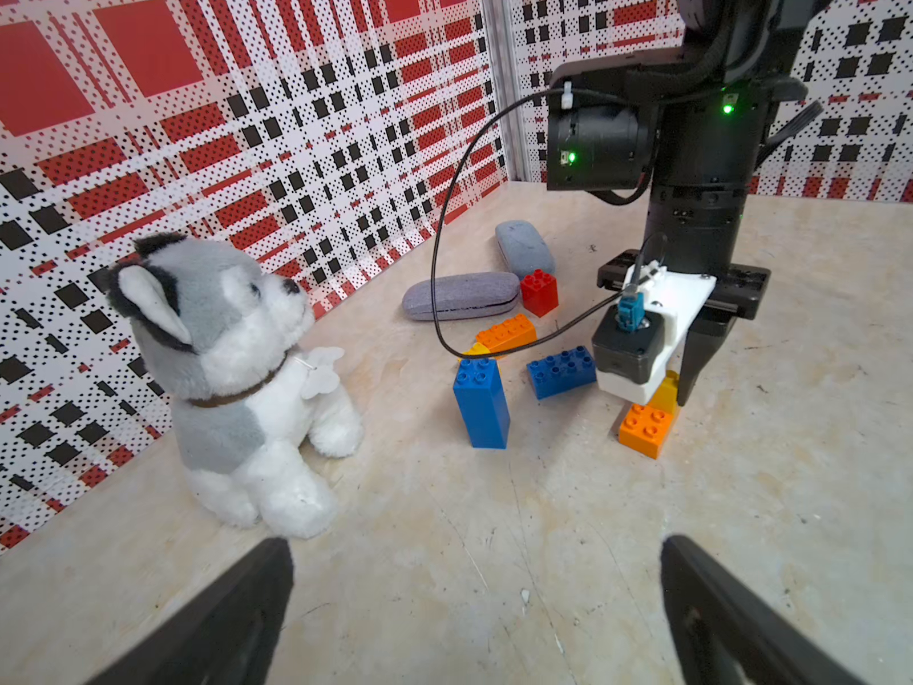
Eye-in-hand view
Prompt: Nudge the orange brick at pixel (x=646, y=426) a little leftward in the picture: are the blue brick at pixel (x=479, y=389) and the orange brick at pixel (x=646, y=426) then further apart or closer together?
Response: closer together

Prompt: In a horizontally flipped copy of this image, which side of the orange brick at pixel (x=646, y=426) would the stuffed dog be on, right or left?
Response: right

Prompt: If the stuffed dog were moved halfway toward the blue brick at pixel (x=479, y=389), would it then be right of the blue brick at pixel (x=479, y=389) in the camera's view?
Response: no

